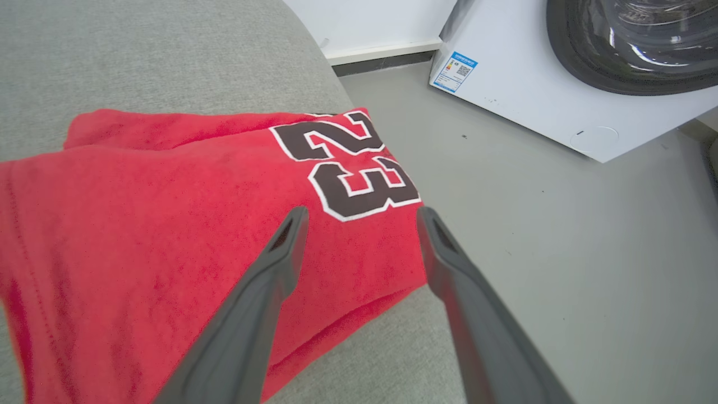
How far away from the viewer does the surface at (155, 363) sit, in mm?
It's roughly 110 millimeters from the lens.
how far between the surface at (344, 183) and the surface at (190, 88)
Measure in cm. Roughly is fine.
About 14 centimeters apart.
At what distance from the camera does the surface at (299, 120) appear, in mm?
The camera is 208 millimeters from the surface at (299, 120).
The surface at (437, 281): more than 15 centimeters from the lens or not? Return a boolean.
False
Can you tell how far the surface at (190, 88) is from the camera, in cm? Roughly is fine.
Looks like 20 centimeters.
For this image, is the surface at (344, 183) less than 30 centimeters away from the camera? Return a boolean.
True
